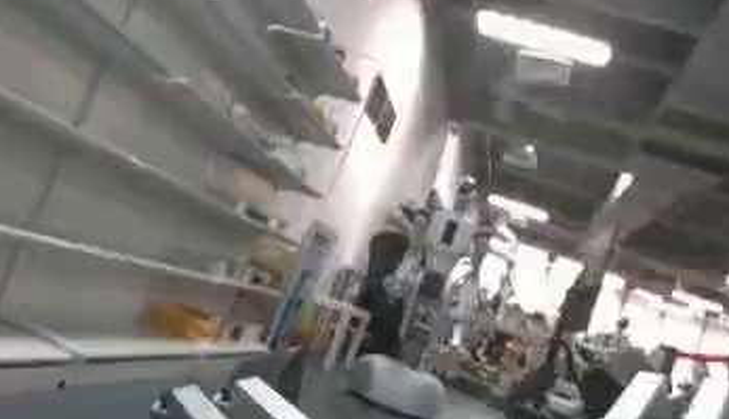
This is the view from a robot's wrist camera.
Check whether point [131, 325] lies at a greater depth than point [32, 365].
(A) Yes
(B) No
A

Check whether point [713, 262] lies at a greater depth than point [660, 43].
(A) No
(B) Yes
B

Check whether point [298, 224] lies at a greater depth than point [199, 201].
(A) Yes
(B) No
A

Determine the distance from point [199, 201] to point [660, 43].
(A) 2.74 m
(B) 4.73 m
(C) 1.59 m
B

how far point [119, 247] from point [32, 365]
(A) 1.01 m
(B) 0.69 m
B

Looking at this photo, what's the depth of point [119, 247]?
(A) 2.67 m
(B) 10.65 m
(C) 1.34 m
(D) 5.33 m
A

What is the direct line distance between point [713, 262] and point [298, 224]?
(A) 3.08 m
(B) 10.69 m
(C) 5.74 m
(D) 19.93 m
C

